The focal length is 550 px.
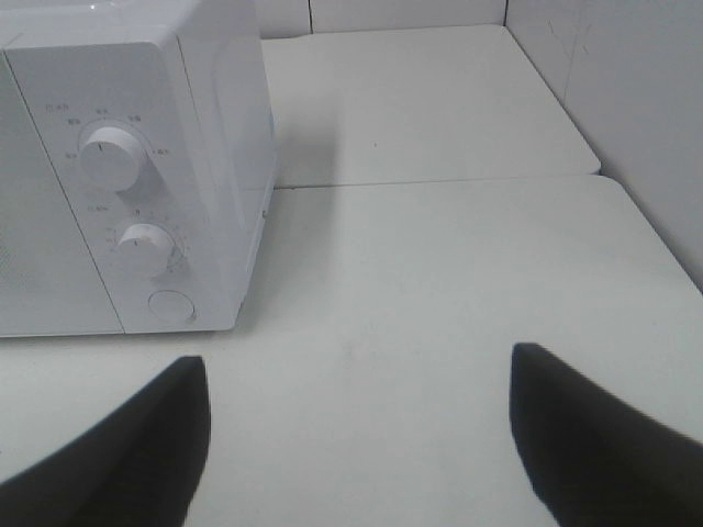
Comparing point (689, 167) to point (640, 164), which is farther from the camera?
point (640, 164)

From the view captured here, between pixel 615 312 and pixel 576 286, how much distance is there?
4.2 cm

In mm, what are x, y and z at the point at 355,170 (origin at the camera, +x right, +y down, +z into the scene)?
(5, -91, 698)

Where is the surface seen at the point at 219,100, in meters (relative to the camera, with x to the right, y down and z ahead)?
(-0.105, -0.112, 0.435)

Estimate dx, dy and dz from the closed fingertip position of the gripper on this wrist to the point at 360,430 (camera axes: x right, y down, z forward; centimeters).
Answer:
(0.2, 9.9, 28.5)

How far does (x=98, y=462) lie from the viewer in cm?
7.6

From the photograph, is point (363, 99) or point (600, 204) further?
point (363, 99)

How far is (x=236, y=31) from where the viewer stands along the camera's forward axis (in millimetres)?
507

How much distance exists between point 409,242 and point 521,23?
63.0 centimetres

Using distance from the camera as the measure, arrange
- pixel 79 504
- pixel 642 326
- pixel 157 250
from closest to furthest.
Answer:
1. pixel 79 504
2. pixel 157 250
3. pixel 642 326

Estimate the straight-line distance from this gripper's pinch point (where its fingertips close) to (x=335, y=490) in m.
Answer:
0.281

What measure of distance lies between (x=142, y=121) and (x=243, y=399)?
21.9cm

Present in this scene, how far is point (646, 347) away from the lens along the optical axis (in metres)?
0.453

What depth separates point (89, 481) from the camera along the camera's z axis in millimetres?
71

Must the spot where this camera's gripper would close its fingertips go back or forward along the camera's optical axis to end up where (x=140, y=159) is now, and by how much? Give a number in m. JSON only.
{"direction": "forward", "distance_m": 0.237}

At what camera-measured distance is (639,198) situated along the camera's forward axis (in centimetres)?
62.2

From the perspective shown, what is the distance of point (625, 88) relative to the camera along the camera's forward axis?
64.4cm

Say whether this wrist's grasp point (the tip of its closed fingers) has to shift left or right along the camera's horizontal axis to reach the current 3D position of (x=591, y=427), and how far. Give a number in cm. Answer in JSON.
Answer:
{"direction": "right", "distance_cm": 3.2}

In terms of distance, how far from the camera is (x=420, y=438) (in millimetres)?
394

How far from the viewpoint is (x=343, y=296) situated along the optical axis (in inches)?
20.24

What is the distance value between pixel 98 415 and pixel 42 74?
25.0cm

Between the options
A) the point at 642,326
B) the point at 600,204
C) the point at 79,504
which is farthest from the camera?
the point at 600,204

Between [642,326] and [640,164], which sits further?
[640,164]

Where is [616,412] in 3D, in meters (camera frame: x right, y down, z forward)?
(0.042, 0.027, 0.088)

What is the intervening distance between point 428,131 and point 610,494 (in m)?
0.725

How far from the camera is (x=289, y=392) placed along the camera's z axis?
1.413ft
